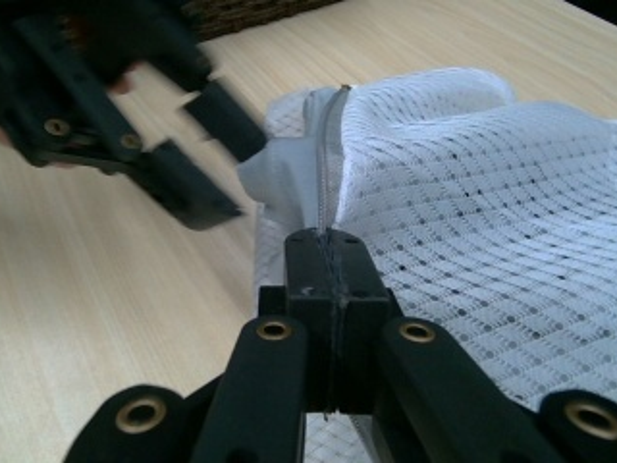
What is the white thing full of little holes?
It is a piece of mesh fabric, possibly a mesh bag.

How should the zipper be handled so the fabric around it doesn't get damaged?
Hold the fabric steady and pull the zipper gently along its track so the cloth doesn't snag.

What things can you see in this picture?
Black grippers, white mesh fabric with a zipper, a wooden surface, and a brown woven-looking item.

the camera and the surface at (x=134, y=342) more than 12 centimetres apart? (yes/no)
Yes.

